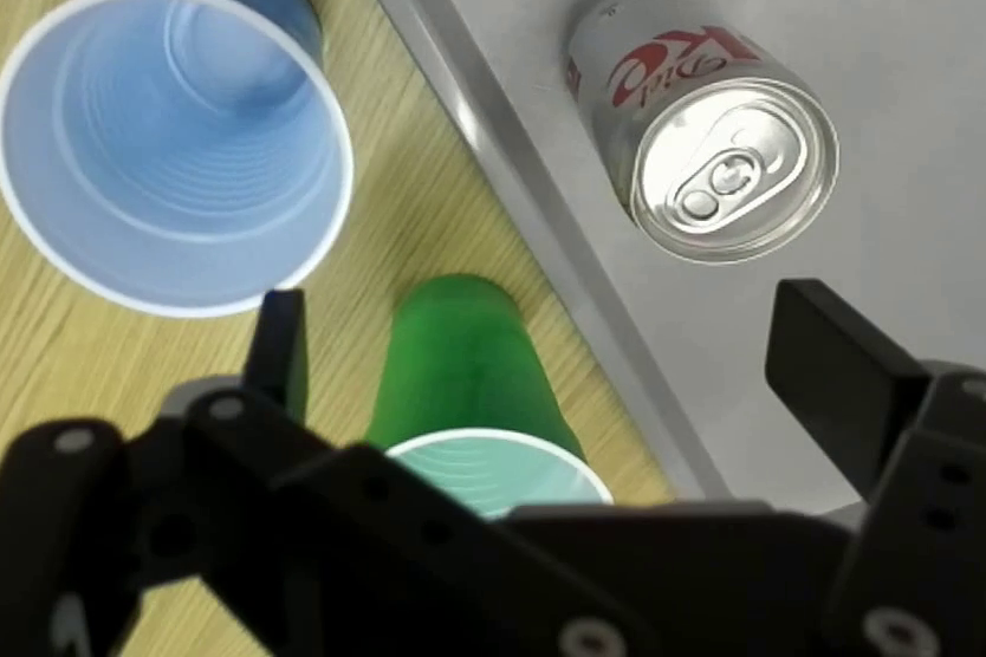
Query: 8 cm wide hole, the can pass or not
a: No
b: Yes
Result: b: Yes
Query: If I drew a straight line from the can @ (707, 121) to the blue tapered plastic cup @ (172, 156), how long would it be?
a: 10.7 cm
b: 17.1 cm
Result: b: 17.1 cm
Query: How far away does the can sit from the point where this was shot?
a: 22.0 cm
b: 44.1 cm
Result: a: 22.0 cm
